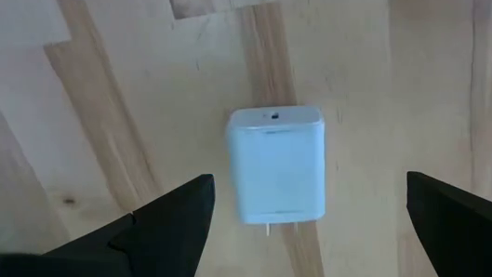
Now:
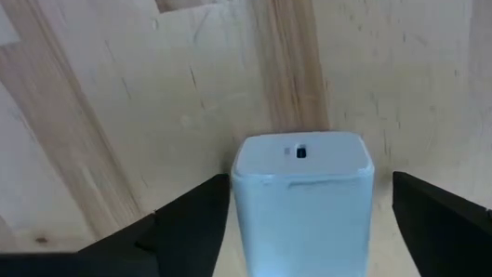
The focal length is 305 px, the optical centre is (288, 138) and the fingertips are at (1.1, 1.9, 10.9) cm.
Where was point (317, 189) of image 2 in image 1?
[284, 136]
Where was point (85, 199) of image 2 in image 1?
[108, 164]
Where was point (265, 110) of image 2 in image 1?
[249, 90]
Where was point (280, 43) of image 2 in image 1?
[260, 43]
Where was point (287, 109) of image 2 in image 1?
[265, 89]
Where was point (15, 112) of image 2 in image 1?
[62, 93]
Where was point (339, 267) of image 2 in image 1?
[304, 199]
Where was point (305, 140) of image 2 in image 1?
[278, 110]
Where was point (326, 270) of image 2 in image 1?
[295, 201]
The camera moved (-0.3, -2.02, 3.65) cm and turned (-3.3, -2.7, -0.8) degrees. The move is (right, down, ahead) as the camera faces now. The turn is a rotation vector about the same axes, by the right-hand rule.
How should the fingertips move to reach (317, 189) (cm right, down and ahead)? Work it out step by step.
Same point in image 1: (284, 136)
Lens distortion: small
Without the rotation = (284, 136) rotated by (3.3, 2.7, 0.8) degrees = (299, 118)
Parallax in y = 118 - 189 = -71 px
Pixels from centre = 118 - 138 = -20 px
Depth = (focal length * move down - pixels from centre * move ahead) / parallax = (305 * (-2.02) - (-20) * 3.65) / (-71) = (-616.1 - (-73)) / (-71) = -543.1 / (-71) = 7.6 cm
Right of the camera = (x - centre x) * depth / focal length = (317 - 288) * 7.6 / 305 = 0.7 cm
Down from the camera = (y - centre y) * depth / focal length = (189 - 138) * 7.6 / 305 = 1.3 cm
From the fingertips = (right, down, depth) - fingertips = (0.7, 1.3, 7.6) - (1.1, 1.9, 10.9) = (-0.4, -0.6, -3.3) cm
If I closed now, would that point be between the fingertips? maybe
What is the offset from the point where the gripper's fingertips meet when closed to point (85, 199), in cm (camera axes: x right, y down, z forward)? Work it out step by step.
Same point in image 1: (108, 164)
Lens distortion: small
Without the rotation = (108, 164) rotated by (3.3, 2.7, 0.8) degrees = (127, 144)
Parallax in y = 144 - 199 = -55 px
Pixels from centre = 144 - 138 = 6 px
Depth = (focal length * move down - pixels from centre * move ahead) / parallax = (305 * (-2.02) - 6 * 3.65) / (-55) = (-616.1 - 21.9) / (-55) = -638 / (-55) = 11.6 cm
Right of the camera = (x - centre x) * depth / focal length = (85 - 288) * 11.6 / 305 = -7.7 cm
Down from the camera = (y - centre y) * depth / focal length = (199 - 138) * 11.6 / 305 = 2.3 cm
From the fingertips = (right, down, depth) - fingertips = (-7.7, 2.3, 11.6) - (1.1, 1.9, 10.9) = (-8.8, 0.4, 0.7) cm
If I closed now, would that point be between the fingertips? no
